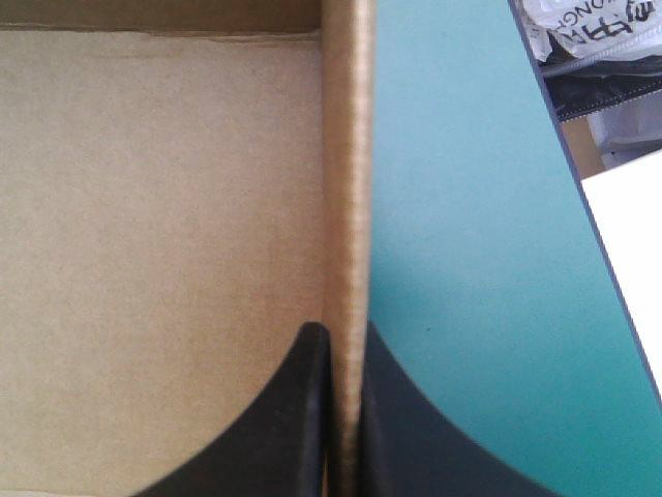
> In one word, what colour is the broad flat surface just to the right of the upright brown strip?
Teal
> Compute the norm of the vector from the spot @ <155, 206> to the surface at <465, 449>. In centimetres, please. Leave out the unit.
13.6
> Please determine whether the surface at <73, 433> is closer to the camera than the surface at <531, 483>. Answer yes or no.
no
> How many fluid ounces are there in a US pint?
There are 16 US fluid ounces in a US pint.
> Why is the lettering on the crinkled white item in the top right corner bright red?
It isn't red; the lettering is dark.
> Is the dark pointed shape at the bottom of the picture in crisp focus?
No, it looks soft and blurry.
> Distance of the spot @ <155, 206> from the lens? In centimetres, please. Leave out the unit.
17.5
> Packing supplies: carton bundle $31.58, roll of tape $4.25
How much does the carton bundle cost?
The carton bundle costs $31.58.
